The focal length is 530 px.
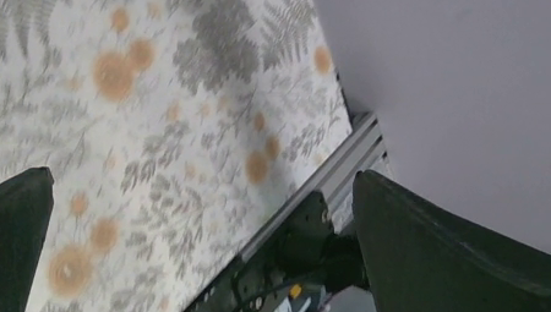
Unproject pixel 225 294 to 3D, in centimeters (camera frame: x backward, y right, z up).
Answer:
(-57.0, -5.5, -14.6)

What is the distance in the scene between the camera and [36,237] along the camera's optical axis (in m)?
0.13

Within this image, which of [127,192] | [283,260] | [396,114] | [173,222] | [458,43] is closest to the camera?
[127,192]

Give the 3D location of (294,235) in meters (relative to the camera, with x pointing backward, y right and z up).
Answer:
(-0.635, 0.020, -0.092)

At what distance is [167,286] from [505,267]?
45.6 cm

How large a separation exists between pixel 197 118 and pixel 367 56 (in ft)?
1.24

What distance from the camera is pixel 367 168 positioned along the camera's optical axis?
0.85 m

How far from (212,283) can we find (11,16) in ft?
1.08

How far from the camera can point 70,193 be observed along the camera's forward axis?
0.42 meters

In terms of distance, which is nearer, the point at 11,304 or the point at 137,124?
the point at 11,304

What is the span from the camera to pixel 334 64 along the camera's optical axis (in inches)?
33.23

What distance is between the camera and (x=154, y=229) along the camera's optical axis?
0.49m

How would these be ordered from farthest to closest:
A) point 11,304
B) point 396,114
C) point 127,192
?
point 396,114 → point 127,192 → point 11,304

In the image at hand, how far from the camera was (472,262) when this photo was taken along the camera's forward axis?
0.294ft

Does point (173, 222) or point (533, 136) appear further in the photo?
point (533, 136)

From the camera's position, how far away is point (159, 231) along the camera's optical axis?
501 millimetres

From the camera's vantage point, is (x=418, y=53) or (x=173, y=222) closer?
(x=173, y=222)

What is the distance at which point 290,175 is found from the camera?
0.68 metres

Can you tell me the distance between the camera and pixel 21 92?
1.274ft

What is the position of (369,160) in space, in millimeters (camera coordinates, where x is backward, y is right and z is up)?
(-853, 143, -6)

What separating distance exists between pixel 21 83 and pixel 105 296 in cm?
19.4

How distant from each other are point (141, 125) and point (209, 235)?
0.14 metres

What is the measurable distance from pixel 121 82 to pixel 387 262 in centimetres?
39.1
